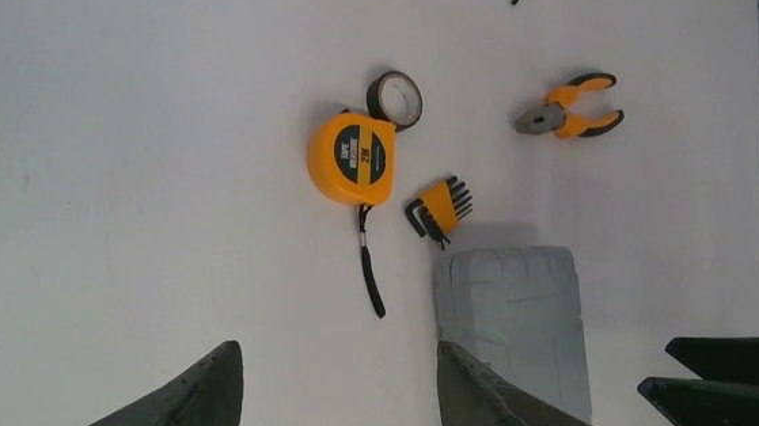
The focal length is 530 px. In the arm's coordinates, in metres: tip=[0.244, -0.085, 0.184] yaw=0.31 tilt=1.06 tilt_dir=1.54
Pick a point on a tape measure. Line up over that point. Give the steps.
Tape measure: at (349, 159)
Going straight down, the gripper lands at: (184, 347)
Offset right in the picture ≈ 0.099 m
Offset up in the picture ≈ 0.120 m
Picture right, in the arm's axes = (cos(yaw), sin(yaw)) = (cos(0.31), sin(0.31)) = (0.952, 0.305)
Picture up, in the arm's axes = (-sin(yaw), cos(yaw)) = (-0.305, 0.952)
Move = offset right * picture right + offset up * picture up = 0.099 * (0.952, 0.305) + 0.120 * (-0.305, 0.952) = (0.058, 0.144) m
New position = tip + move = (0.244, -0.085) + (0.058, 0.144) = (0.302, 0.059) m
Length of the move = sqrt(0.058^2 + 0.144^2) = 0.155 m
Lined up before moving (within 0.02 m)? 0.155 >= 0.02, so no
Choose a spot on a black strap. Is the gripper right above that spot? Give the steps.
Black strap: at (364, 209)
Going straight down, the gripper lands at: (184, 347)
Offset right in the picture ≈ 0.119 m
Offset up in the picture ≈ 0.092 m
Picture right, in the arm's axes = (cos(yaw), sin(yaw)) = (cos(0.31), sin(0.31)) = (0.952, 0.305)
Picture up, in the arm's axes = (-sin(yaw), cos(yaw)) = (-0.305, 0.952)
Move = offset right * picture right + offset up * picture up = 0.119 * (0.952, 0.305) + 0.092 * (-0.305, 0.952) = (0.085, 0.124) m
New position = tip + move = (0.244, -0.085) + (0.085, 0.124) = (0.329, 0.039) m
Length of the move = sqrt(0.085^2 + 0.124^2) = 0.150 m
Lined up (within 0.02 m)? 0.150 >= 0.02, so no
